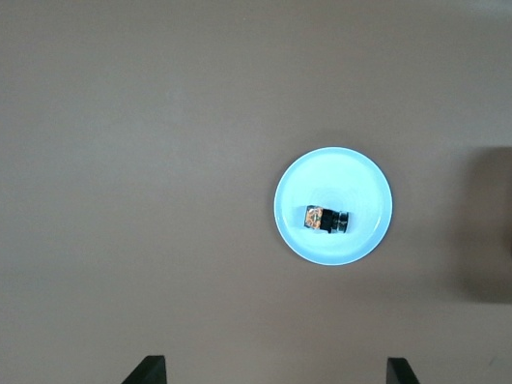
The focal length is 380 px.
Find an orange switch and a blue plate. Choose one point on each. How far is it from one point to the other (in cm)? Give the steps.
Orange switch: at (327, 219), depth ≈ 57.8 cm
Blue plate: at (363, 185), depth ≈ 59.8 cm
Difference in the image plane ≈ 8.1 cm
Depth difference = 59.8 - 57.8 = 2.0 cm
Total distance = √(difference in the image plane² + depth difference²) = √(8.1² + 2.0²) = 8.3 cm
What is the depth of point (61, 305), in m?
0.632
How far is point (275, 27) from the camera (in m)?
0.573
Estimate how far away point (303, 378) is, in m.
0.647
